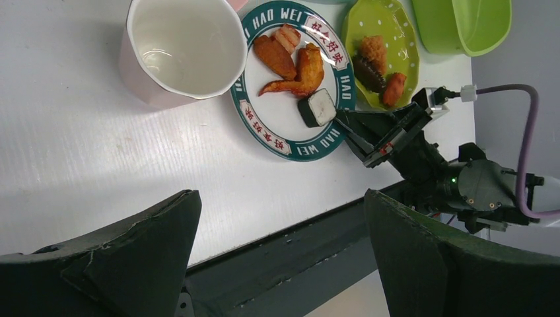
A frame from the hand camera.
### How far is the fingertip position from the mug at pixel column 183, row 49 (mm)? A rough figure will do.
200mm

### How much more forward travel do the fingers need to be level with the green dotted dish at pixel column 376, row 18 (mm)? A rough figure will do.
401mm

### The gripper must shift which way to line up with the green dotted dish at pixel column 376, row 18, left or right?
right

